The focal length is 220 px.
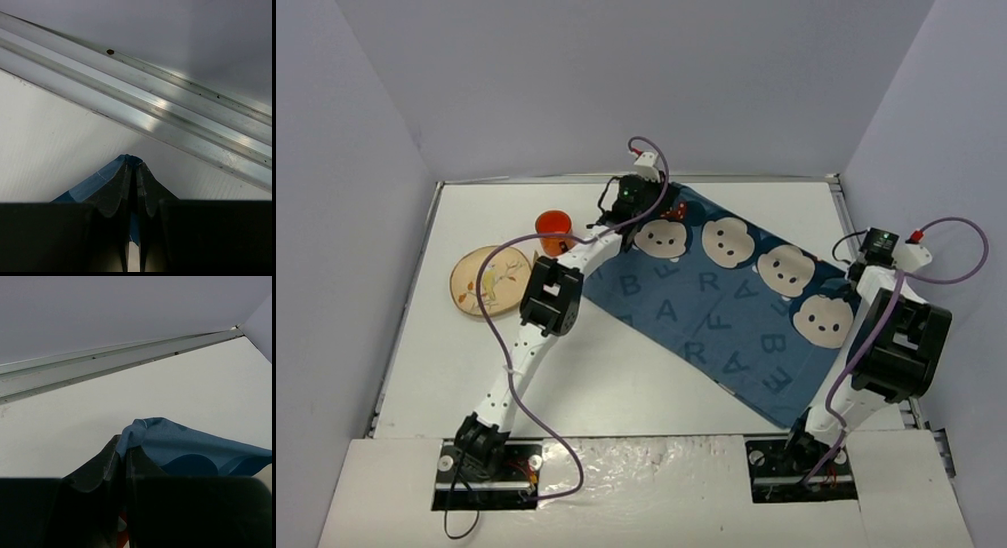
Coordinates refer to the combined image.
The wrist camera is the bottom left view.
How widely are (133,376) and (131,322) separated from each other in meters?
0.071

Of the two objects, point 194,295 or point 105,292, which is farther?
point 194,295

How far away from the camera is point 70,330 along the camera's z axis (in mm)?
241

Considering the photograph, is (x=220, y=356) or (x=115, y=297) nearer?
(x=115, y=297)

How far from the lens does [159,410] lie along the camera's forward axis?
27.7 centimetres

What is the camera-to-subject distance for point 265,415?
1.173 ft

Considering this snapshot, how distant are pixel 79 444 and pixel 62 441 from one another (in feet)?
0.055

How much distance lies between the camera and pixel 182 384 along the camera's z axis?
0.321 m

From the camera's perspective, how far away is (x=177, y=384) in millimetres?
317

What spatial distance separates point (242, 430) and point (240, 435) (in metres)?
0.012

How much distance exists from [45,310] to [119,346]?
0.435ft

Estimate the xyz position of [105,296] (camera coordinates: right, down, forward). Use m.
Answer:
(-0.031, -0.119, 0.229)

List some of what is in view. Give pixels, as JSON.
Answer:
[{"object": "cloth", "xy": [192, 451]}]

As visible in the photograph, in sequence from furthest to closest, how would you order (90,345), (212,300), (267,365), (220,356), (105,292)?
1. (267,365)
2. (220,356)
3. (212,300)
4. (90,345)
5. (105,292)

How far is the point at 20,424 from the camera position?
7.97 inches

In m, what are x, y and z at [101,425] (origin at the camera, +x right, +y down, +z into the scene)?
(-0.036, 0.014, 0.235)

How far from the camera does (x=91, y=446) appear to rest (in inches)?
8.56

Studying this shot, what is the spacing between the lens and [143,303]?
272 mm
